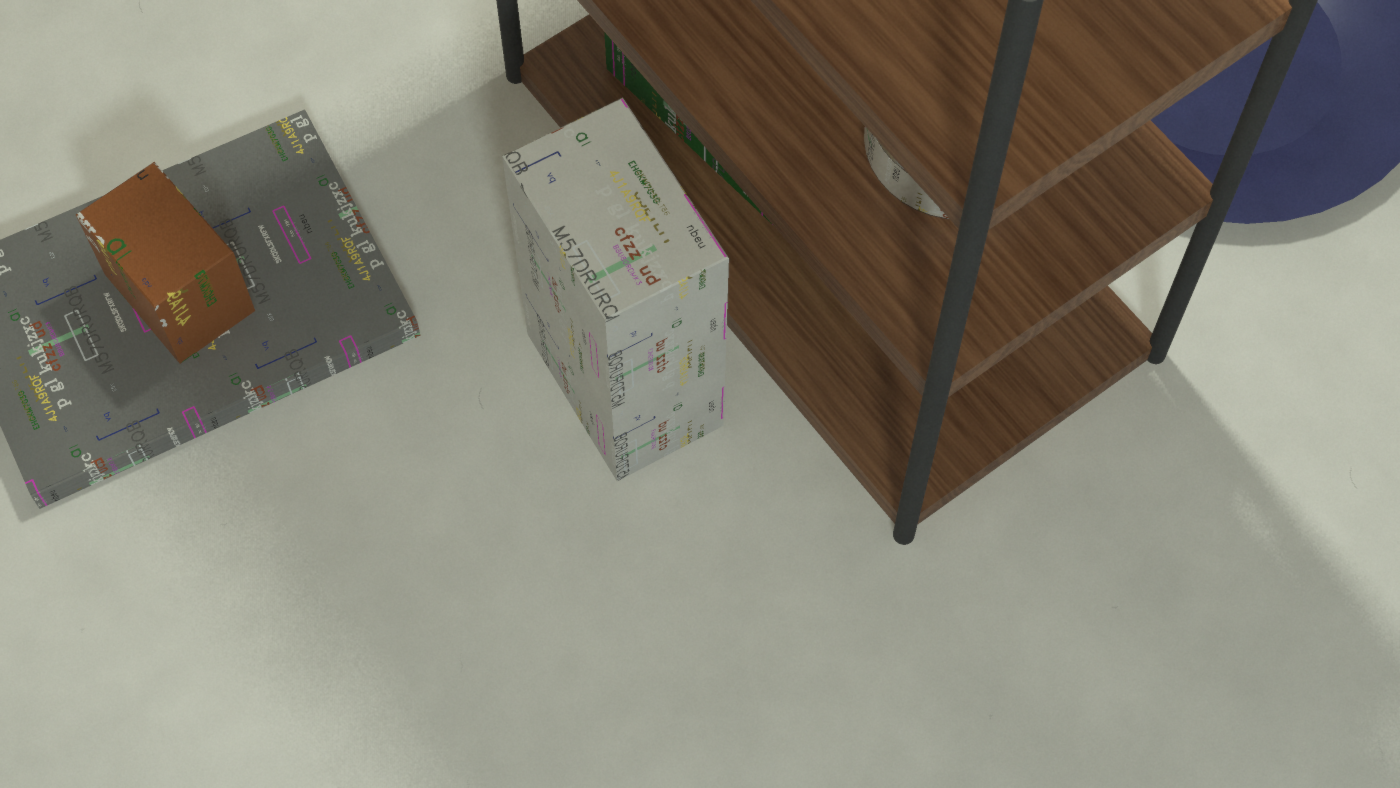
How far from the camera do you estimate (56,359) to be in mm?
1171

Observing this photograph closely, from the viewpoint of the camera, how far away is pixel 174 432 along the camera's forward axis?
1156mm

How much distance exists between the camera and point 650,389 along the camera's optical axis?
1.09m

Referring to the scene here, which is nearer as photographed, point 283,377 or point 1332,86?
point 283,377

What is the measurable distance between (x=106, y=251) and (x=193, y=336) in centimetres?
6.3

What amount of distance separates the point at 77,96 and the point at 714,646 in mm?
473

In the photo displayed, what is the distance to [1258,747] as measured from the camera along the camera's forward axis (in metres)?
1.10

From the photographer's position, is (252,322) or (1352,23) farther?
(1352,23)

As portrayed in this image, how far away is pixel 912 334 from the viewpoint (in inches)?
39.85

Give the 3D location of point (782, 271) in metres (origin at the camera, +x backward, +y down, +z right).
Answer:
(-1.197, -0.064, 0.043)

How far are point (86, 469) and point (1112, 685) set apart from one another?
520 mm

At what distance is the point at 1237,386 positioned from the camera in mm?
1186

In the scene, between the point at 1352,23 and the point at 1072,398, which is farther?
the point at 1352,23

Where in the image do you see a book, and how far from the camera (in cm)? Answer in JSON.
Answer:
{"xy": [119, 373], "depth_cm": 116.8}

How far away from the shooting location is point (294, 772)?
1097 mm

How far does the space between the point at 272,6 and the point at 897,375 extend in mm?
416

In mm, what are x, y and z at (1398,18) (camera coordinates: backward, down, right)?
(-1268, -208, 387)

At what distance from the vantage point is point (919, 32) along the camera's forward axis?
0.90 m
